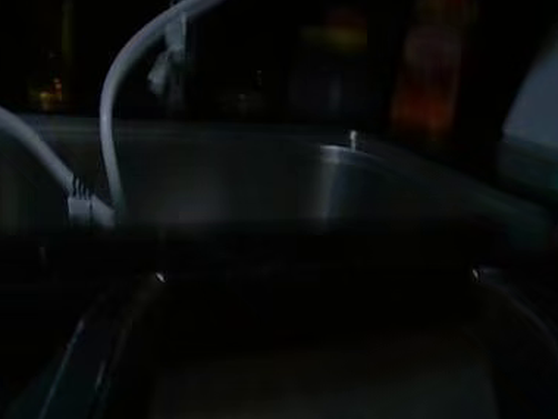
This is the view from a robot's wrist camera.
Between point column 237, row 407 and point column 527, row 97, the object deeper in the scene is point column 527, row 97.
Comparing point column 128, row 347 with point column 325, row 172, the object at greater depth is point column 325, row 172.
Between point column 119, row 309 and point column 30, row 127, the one that comes first in depth is point column 119, row 309.
The distance separating point column 119, row 309 and point column 263, row 133 is roughly 729 mm.
